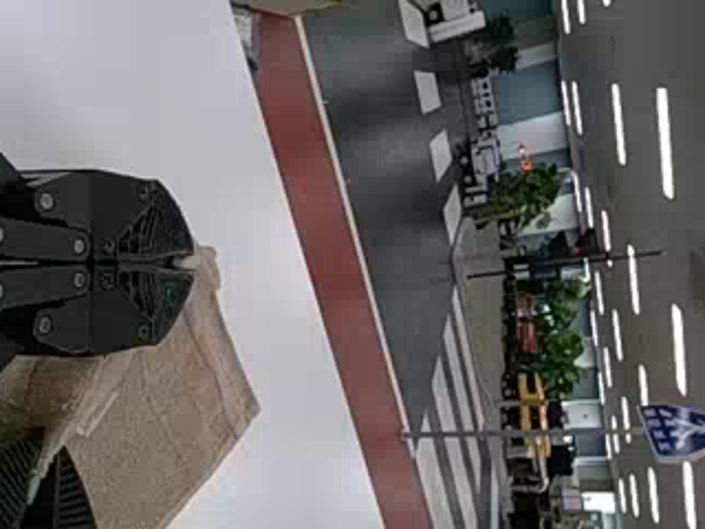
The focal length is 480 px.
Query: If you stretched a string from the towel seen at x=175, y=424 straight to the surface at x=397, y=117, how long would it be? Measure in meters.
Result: The distance is about 4.92 meters.
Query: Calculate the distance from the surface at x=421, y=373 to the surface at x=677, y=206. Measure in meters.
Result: ~3.62 meters
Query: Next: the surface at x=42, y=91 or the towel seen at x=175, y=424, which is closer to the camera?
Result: The surface at x=42, y=91 is in front.
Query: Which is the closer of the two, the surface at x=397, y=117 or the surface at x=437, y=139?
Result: The surface at x=397, y=117 is nearer.
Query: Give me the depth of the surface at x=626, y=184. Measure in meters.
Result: Looks like 7.55 meters.
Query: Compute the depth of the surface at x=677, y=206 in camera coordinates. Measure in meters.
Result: It's 5.33 meters away.
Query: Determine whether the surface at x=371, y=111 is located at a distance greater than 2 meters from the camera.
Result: yes
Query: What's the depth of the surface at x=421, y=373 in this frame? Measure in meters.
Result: Somewhere near 4.20 meters.
